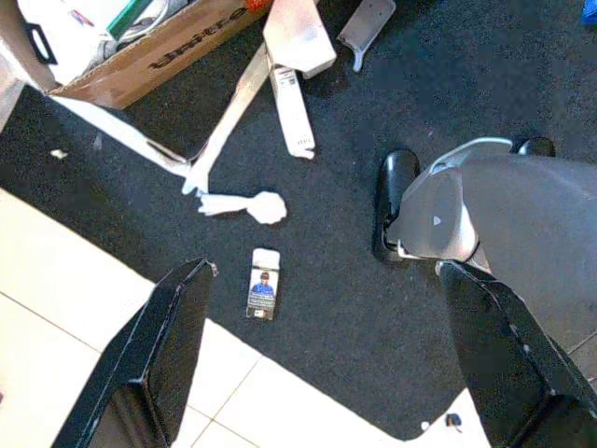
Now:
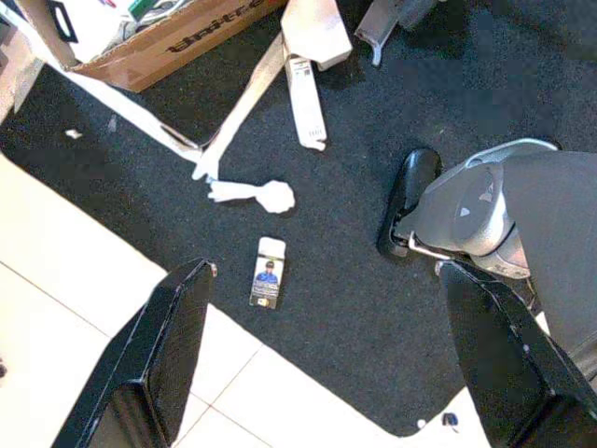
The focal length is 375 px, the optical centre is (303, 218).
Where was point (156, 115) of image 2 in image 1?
[142, 131]
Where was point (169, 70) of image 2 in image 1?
[152, 86]
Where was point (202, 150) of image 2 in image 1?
[191, 164]
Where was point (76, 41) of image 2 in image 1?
[55, 63]
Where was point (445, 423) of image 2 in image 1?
[448, 424]
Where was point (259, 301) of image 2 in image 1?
[256, 313]
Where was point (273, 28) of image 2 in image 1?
[256, 38]
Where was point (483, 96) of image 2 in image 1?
[470, 97]
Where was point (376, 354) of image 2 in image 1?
[376, 359]
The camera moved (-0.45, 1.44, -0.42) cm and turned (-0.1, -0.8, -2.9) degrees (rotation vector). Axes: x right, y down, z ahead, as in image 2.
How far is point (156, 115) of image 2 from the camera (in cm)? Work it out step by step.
In image 1: (142, 131)
Lens distortion: small
With the camera's turn undone = (142, 131) rotated by (0.1, 0.8, 2.9) degrees = (153, 123)
Shift in y = 123 − 115 = 8 px, too small to triangulate
Depth ≈ 61.3 cm
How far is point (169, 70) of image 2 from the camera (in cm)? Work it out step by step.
In image 1: (152, 86)
Lens distortion: small
With the camera's turn undone = (152, 86) rotated by (0.1, 0.8, 2.9) degrees = (165, 79)
Shift in y = 79 − 70 = 9 px, too small to triangulate
Depth ≈ 57.2 cm
